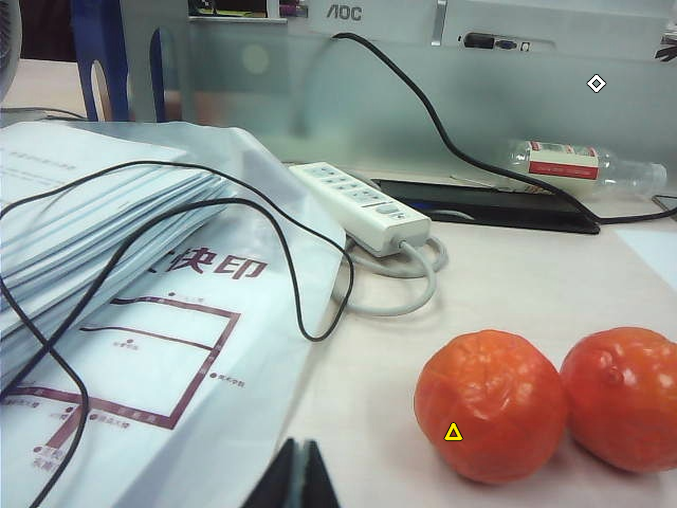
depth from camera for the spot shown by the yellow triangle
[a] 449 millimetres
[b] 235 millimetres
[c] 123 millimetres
b
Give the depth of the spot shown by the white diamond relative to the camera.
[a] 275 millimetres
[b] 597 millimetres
b
